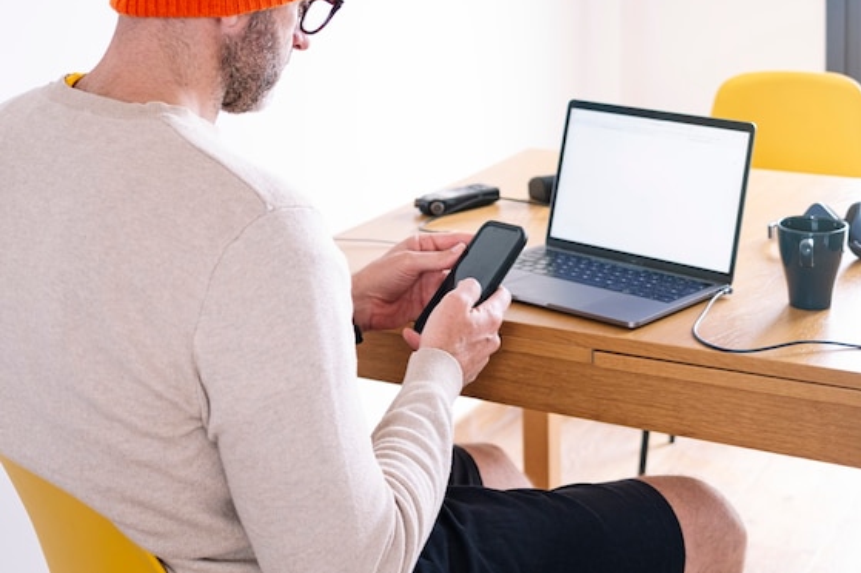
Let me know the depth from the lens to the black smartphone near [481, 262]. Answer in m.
2.49

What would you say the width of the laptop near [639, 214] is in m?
0.31

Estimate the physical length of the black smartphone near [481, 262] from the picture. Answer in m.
0.17

